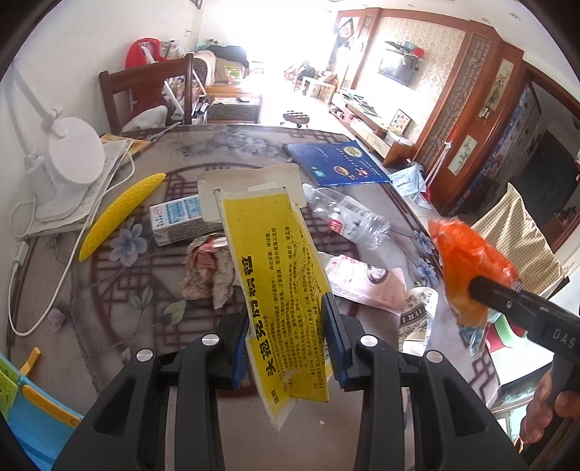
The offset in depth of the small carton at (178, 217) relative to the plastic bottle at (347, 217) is -6.5 cm.
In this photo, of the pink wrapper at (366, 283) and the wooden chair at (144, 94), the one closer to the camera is the pink wrapper.
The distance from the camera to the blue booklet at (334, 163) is 53.2 cm.
